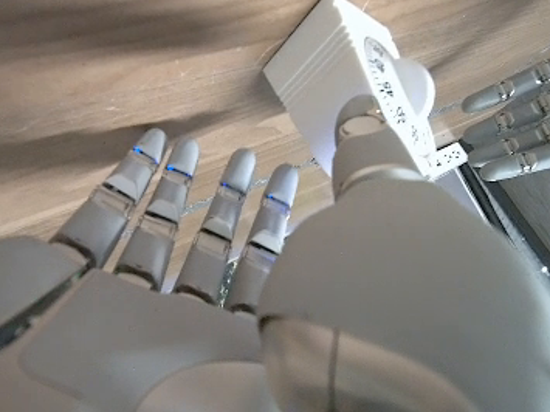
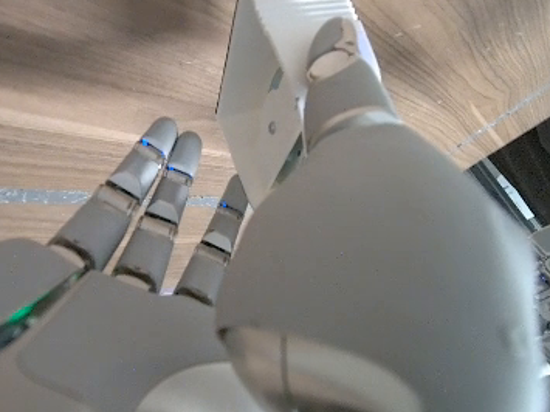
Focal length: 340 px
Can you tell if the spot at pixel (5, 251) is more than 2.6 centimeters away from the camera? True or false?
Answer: True
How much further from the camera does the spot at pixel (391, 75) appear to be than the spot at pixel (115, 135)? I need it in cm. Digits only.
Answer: 13.2
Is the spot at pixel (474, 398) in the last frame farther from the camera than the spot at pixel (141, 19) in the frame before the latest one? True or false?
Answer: False
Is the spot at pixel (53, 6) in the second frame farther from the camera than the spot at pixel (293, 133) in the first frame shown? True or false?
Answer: False
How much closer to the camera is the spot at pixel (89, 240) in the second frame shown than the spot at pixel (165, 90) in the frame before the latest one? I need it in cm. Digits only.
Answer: 6.6
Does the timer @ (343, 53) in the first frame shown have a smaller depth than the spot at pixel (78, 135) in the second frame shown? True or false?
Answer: True
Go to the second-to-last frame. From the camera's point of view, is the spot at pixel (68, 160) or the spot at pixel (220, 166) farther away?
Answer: spot at pixel (220, 166)
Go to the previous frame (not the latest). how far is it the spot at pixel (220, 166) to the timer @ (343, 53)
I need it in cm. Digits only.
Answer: 13.1
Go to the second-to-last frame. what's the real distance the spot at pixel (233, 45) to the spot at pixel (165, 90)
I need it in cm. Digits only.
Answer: 3.7
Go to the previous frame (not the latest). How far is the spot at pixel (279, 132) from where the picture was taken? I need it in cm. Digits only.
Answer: 27.4
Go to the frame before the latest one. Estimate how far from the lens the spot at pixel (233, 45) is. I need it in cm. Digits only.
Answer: 16.1
